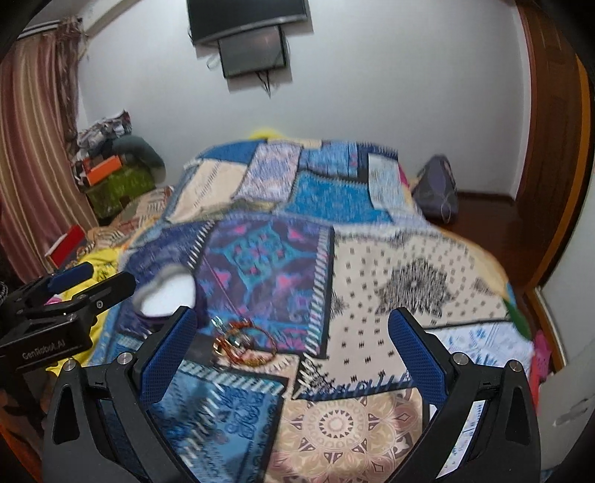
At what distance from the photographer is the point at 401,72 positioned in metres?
0.987

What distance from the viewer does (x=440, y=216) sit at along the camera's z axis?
115.2cm

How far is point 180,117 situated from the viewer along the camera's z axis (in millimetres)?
1333

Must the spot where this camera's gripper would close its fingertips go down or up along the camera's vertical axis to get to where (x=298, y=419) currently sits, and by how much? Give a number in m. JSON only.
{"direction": "down", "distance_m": 0.118}

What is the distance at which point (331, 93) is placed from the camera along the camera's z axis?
116.7 cm

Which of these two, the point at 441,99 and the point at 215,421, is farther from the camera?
the point at 441,99

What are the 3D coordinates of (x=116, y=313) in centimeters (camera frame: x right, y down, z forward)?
(-29.3, 11.3, 29.3)

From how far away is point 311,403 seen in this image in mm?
177

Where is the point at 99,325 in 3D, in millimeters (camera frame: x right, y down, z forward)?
(-345, 145, 290)

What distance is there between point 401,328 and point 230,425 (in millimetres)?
175

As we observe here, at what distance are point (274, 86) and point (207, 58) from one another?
518 millimetres

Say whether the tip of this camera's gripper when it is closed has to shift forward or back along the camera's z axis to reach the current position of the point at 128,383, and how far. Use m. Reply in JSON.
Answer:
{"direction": "back", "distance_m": 0.078}

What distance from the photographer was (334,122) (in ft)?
4.239

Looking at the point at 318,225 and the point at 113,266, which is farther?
the point at 113,266

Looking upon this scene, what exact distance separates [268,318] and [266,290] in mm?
40

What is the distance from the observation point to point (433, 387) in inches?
2.42

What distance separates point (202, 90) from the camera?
1.208 metres

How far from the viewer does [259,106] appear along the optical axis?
1.273 meters

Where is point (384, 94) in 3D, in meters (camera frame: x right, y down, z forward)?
(0.586, -0.942, 1.109)

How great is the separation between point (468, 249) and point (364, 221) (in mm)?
257

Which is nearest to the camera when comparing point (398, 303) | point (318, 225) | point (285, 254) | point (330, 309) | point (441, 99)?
point (398, 303)

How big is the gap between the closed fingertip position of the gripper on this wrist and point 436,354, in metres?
0.083

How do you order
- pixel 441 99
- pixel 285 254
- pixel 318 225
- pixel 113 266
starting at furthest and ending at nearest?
pixel 441 99 → pixel 113 266 → pixel 318 225 → pixel 285 254

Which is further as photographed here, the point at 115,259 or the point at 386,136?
the point at 386,136

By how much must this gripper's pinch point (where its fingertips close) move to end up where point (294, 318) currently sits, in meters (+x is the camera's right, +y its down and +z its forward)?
(0.004, 0.050, 0.137)

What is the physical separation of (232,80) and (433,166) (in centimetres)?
141.9

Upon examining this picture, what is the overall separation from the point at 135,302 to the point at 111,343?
90 millimetres
